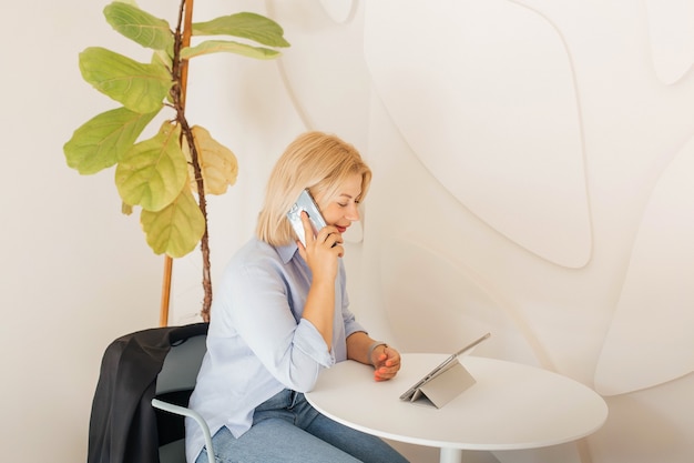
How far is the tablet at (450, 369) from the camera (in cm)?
181.3
